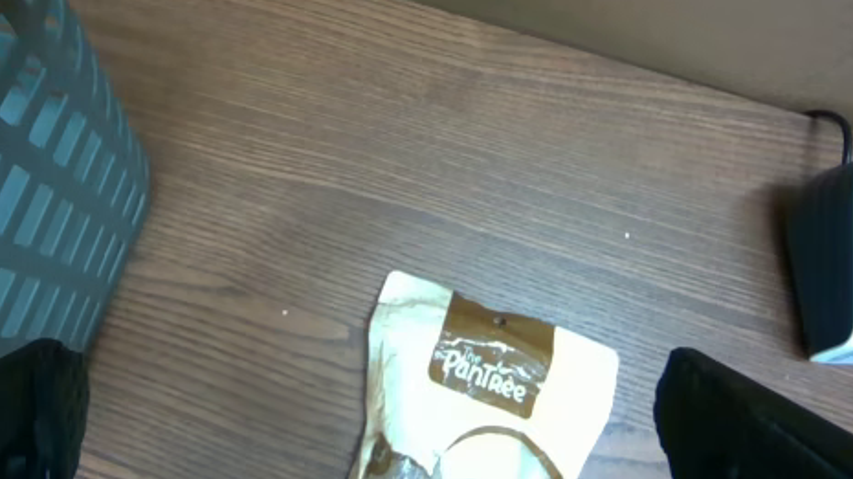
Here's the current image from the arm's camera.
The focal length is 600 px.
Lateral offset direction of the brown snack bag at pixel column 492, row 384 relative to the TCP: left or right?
Right.
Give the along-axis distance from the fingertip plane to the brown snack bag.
Approx. 19.2 centimetres.
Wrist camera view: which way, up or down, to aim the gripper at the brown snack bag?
Down.
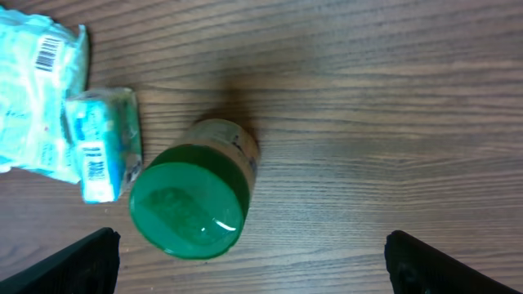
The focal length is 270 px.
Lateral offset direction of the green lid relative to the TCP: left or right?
Left.
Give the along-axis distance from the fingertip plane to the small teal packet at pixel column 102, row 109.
Approx. 9.0 centimetres.
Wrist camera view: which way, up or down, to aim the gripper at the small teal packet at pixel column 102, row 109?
Up.
